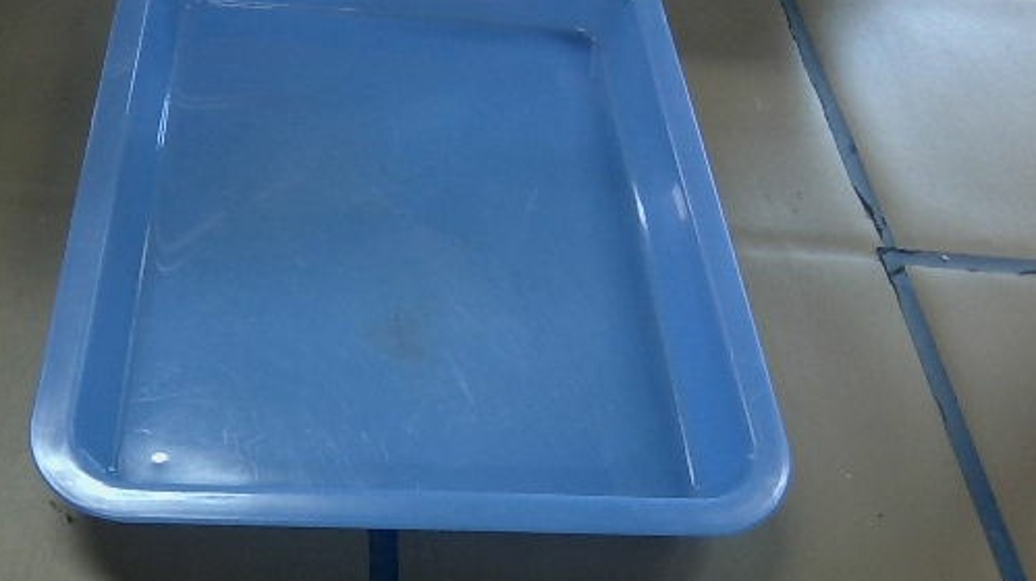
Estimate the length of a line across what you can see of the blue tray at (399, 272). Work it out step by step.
Physical span: about 26.3 cm
Opposite edges: (73, 220), (727, 239)
Span in the image = sqrt((727 - 73)^2 + (239 - 220)^2) = 654 px
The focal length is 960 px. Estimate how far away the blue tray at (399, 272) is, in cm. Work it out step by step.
Distance = focal length * physical span / span in the image = 960 * 26.3 / 654 = 38.6 cm
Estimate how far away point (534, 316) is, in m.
0.41
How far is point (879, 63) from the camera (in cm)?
53.2
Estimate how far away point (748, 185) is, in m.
0.47
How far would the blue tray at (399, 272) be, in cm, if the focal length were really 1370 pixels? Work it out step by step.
Distance = focal length * physical span / span in the image = 1370 * 26.3 / 654 = 55.1 cm
